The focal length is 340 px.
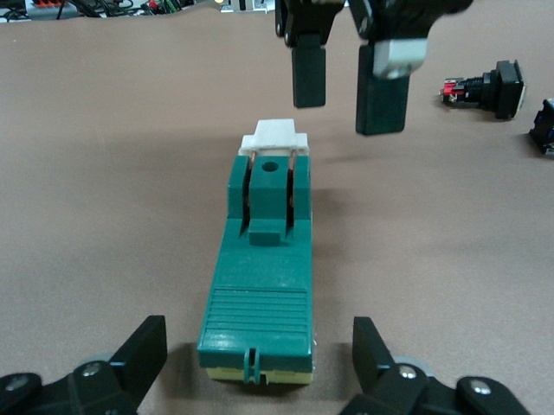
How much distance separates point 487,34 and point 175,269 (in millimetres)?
522

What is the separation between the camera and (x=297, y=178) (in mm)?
166

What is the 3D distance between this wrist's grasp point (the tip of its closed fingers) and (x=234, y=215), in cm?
6.1

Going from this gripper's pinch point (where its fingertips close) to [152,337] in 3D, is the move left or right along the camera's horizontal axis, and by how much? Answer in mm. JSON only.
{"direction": "left", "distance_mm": 42}

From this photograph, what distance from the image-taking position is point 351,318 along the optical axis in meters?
0.16

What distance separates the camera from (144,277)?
7.25 inches

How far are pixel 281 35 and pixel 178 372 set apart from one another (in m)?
0.20

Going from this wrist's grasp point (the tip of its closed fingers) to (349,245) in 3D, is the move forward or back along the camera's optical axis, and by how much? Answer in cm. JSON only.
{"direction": "forward", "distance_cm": 3.0}

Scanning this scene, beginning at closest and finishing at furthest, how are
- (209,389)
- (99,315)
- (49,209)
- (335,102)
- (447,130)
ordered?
1. (209,389)
2. (99,315)
3. (49,209)
4. (447,130)
5. (335,102)

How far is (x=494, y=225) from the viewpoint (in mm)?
202

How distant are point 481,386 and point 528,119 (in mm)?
283

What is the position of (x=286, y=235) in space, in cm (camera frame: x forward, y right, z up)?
(16.1, 0.3, -1.2)

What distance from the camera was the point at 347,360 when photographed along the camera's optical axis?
0.15 m

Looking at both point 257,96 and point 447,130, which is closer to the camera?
point 447,130

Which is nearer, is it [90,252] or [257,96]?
[90,252]

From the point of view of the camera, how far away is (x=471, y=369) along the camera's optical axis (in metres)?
0.14

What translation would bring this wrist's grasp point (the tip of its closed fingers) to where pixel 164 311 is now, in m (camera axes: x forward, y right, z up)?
(0.003, -0.048, 0.012)

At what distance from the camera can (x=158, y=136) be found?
0.29 m

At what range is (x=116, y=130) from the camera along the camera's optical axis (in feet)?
1.00

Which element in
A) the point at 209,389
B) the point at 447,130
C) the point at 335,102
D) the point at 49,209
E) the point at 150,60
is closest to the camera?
the point at 209,389

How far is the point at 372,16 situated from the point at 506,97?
210 mm

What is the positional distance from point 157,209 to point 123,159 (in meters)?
0.08

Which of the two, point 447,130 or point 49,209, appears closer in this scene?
point 49,209

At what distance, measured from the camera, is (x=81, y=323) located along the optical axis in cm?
16.5

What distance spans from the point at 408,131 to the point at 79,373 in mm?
276

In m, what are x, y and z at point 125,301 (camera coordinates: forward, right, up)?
(0.173, -0.080, -0.047)

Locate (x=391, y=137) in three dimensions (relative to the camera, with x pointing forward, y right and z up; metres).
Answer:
(0.278, 0.093, 0.061)
